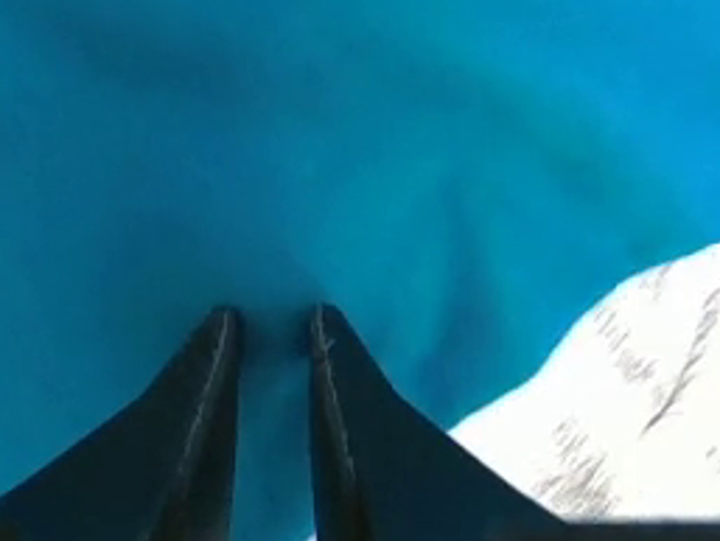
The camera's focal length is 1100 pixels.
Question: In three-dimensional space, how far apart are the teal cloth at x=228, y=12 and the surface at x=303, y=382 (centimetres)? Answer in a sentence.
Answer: distance from the teal cloth at x=228, y=12 to the surface at x=303, y=382 is roughly 5.2 cm

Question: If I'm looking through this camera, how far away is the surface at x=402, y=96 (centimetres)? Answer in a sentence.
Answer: The z-distance from the camera to the surface at x=402, y=96 is 14.0 cm.

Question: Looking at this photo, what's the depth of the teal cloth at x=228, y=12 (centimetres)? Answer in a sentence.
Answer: The estimated depth of the teal cloth at x=228, y=12 from the camera is 13.4 cm.

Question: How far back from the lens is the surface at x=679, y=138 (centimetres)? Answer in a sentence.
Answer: The surface at x=679, y=138 has a depth from the camera of 15.0 cm.

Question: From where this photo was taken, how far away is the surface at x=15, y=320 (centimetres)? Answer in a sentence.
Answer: In this image, the depth of the surface at x=15, y=320 is roughly 14.3 cm.

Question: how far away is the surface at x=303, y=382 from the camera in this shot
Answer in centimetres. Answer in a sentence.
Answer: Relative to the camera, the surface at x=303, y=382 sits at a depth of 15.3 cm.

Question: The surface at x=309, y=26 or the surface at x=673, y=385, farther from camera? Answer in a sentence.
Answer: Between the surface at x=673, y=385 and the surface at x=309, y=26, the one that lies farther from the camera is the surface at x=673, y=385.

